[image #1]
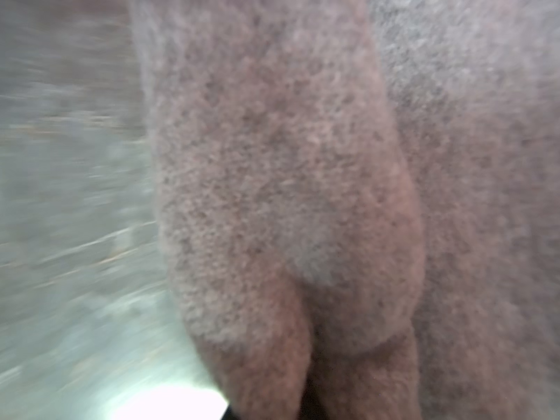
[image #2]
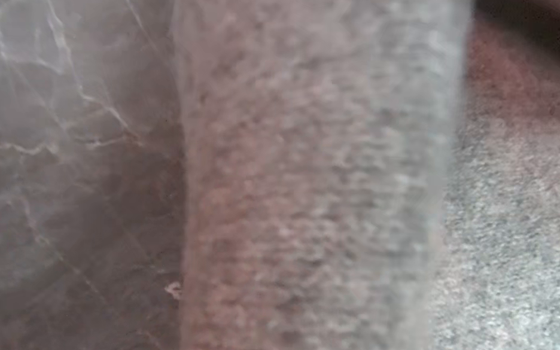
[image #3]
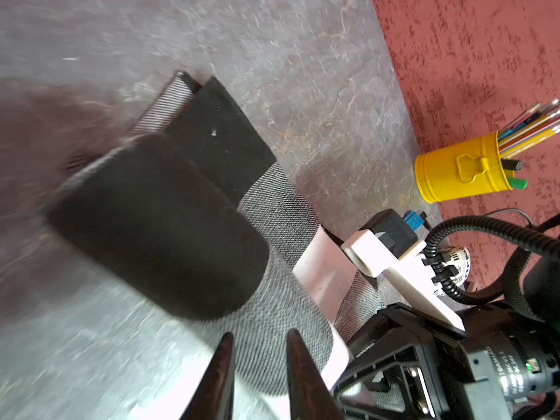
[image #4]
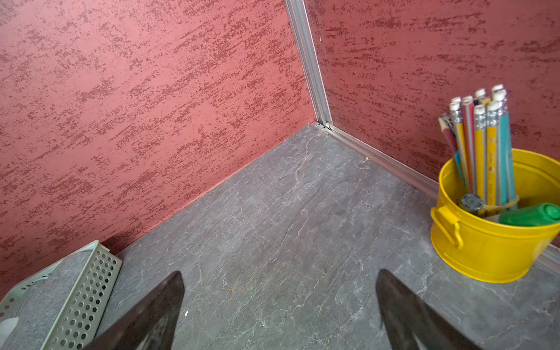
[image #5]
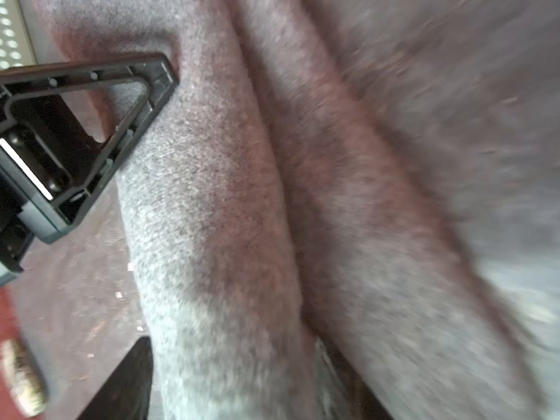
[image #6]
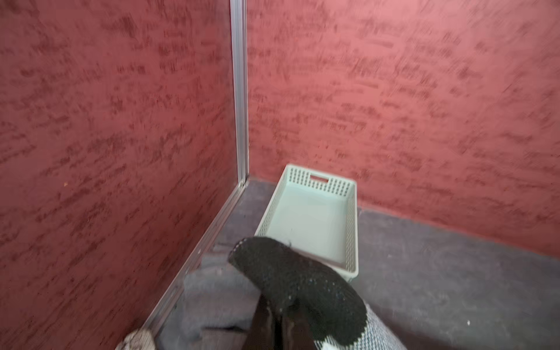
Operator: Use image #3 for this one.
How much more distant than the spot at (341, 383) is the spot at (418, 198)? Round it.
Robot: 29 cm
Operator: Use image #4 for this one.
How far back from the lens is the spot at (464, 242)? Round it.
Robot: 20 cm
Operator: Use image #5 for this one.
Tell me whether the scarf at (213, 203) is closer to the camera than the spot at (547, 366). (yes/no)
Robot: yes
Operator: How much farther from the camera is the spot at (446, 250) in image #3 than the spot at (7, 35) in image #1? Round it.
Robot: 33 cm
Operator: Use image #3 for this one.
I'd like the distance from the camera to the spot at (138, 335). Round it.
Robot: 15 cm
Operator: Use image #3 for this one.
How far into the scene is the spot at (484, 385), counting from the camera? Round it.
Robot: 14 cm
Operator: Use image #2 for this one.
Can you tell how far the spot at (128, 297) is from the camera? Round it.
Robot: 11 cm
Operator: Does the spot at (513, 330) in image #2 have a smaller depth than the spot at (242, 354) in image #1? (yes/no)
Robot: no
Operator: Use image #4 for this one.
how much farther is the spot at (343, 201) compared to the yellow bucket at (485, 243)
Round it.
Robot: 19 cm
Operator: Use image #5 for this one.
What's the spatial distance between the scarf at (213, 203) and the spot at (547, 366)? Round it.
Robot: 15 cm
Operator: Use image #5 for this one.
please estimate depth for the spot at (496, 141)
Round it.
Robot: 14 cm
